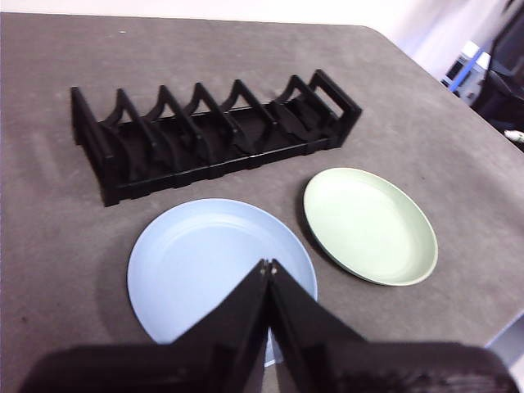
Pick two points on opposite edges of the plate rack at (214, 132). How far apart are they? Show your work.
Physical size ≈ 40.5 cm
Edges: (82, 147), (352, 128)
Apparent size = sqrt((352 - 82)^2 + (147 - 128)^2) = 271 px
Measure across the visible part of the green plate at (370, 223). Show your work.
Physical size ≈ 20.1 cm
Edges: (305, 188), (434, 266)
Apparent size = sqrt((434 - 305)^2 + (266 - 188)^2) = 151 px
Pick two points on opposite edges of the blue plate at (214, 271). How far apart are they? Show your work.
Physical size ≈ 19.5 cm
Edges: (127, 286), (297, 238)
Apparent size = sqrt((297 - 127)^2 + (286 - 238)^2) = 177 px
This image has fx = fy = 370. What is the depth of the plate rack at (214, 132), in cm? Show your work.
Distance = focal length * physical size / apparent size = 370 * 40.5 / 271 = 55.3 cm
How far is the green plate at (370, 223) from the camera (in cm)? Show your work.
Distance = focal length * physical size / apparent size = 370 * 20.1 / 151 = 49.3 cm
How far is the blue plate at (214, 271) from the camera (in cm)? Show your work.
Distance = focal length * physical size / apparent size = 370 * 19.5 / 177 = 40.8 cm
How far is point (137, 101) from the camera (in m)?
0.558
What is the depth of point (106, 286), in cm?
36.8
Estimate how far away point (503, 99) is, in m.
1.345
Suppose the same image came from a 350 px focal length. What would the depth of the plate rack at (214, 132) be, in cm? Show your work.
Distance = focal length * physical size / apparent size = 350 * 40.5 / 271 = 52.3 cm
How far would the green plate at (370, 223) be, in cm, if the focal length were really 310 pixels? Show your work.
Distance = focal length * physical size / apparent size = 310 * 20.1 / 151 = 41.3 cm
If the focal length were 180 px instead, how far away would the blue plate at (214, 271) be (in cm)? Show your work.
Distance = focal length * physical size / apparent size = 180 * 19.5 / 177 = 19.8 cm
